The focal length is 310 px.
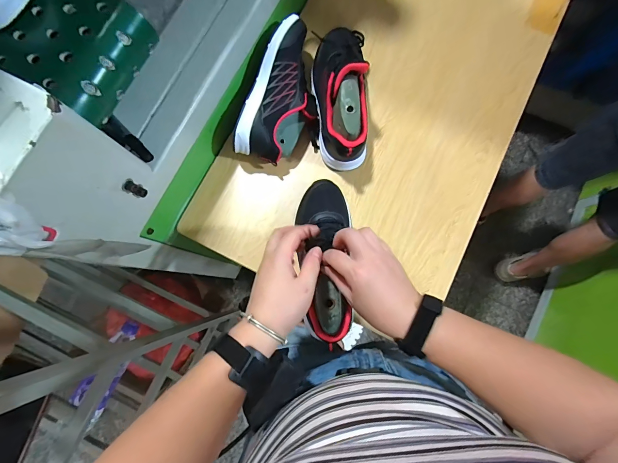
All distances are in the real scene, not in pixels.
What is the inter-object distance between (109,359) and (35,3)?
1.466 ft

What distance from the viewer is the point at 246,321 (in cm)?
33.6

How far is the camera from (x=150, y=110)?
1.486 feet

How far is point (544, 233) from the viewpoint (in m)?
1.355

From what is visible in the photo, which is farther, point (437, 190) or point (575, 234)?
point (575, 234)

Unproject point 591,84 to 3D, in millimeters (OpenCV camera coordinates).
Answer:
(933, -484, 1034)

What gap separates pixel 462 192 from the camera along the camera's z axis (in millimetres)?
571

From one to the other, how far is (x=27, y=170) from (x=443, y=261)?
0.555 m

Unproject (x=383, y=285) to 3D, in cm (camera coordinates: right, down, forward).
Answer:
(8.5, 6.1, 35.6)

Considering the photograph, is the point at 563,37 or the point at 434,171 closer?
the point at 434,171

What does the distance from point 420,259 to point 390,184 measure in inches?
5.64

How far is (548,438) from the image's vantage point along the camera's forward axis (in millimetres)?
283

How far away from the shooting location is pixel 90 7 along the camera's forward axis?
350 millimetres

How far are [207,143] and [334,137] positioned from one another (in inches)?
8.68

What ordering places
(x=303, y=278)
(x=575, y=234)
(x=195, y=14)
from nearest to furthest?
(x=303, y=278), (x=195, y=14), (x=575, y=234)

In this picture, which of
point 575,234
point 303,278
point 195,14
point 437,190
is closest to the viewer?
point 303,278

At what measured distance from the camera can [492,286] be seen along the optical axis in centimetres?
131.6

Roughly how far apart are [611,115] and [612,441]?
68.6 cm

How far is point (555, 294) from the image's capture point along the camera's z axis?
115.2 cm

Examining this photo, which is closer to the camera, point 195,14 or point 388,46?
point 195,14

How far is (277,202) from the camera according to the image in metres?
0.564

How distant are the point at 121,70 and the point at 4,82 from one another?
0.114m

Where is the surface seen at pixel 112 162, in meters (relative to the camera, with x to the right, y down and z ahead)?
(-0.229, -0.081, 0.365)
